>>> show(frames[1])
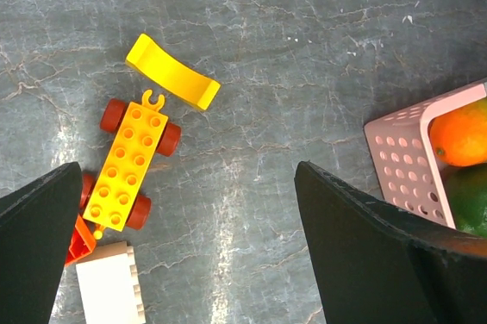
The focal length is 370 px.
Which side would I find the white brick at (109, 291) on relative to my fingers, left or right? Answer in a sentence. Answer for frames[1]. Compared with the jaws, the white brick at (109, 291) is off to the left.
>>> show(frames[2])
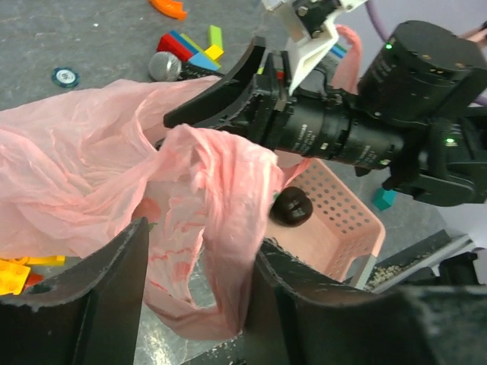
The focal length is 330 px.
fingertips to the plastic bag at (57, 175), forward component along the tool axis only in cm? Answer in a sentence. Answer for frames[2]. The axial distance from the jaws to the plastic bag at (57, 175) is 7.2 cm.
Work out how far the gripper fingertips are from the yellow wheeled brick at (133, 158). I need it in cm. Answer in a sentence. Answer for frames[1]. The gap between the jaw tips and the yellow wheeled brick at (133, 158) is about 14.2 cm.
